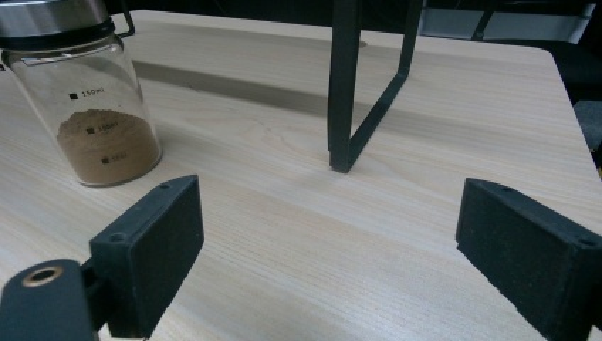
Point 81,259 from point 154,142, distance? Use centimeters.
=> Approximately 7.7 cm.
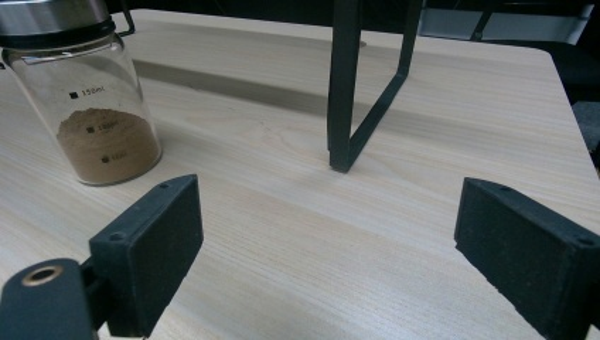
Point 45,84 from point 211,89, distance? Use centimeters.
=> Approximately 15.4 cm.
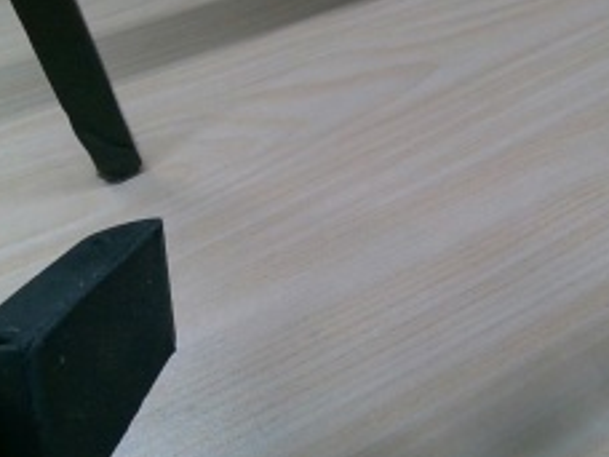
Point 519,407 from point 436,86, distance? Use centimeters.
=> Approximately 15.7 cm.
